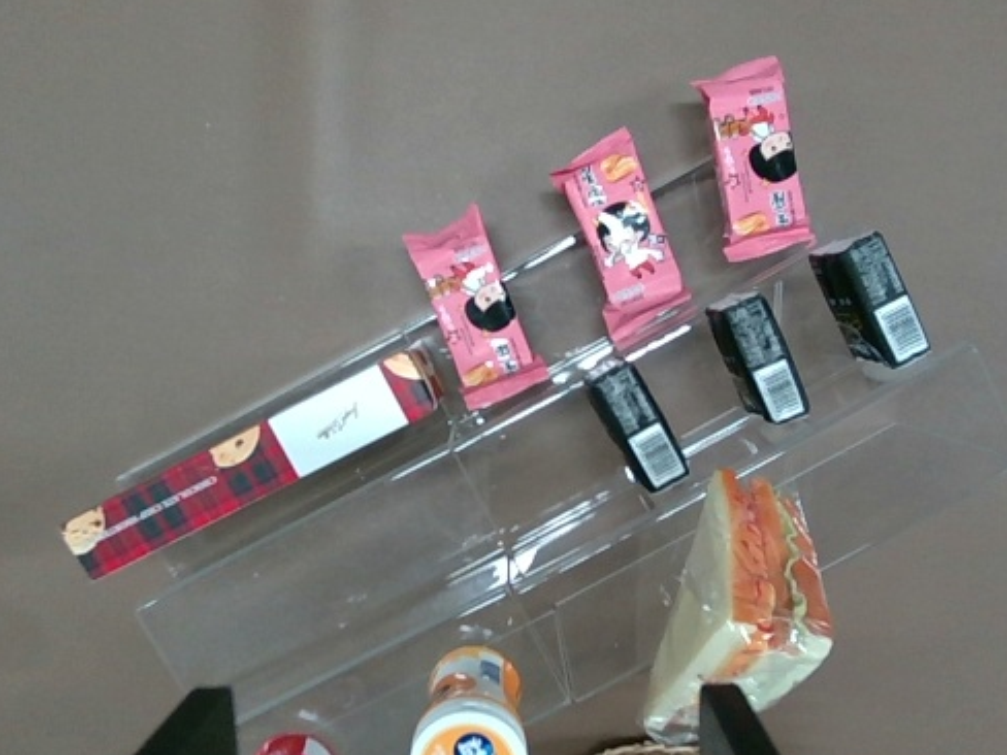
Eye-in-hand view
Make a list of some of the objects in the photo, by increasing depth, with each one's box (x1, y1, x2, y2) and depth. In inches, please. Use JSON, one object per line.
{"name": "wrapped sandwich", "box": [642, 470, 832, 743], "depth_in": 13.7}
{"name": "small black box", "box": [809, 231, 931, 369], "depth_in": 17.1}
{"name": "small black box", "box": [706, 293, 809, 423], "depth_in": 17.1}
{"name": "small black box", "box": [586, 357, 689, 491], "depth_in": 17.2}
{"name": "red plaid cookie box", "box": [62, 349, 442, 580], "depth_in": 18.5}
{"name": "pink snack packet", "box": [691, 56, 815, 262], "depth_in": 19.6}
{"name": "pink snack packet", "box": [551, 128, 691, 347], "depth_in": 19.7}
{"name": "pink snack packet", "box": [402, 204, 549, 408], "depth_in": 20.2}

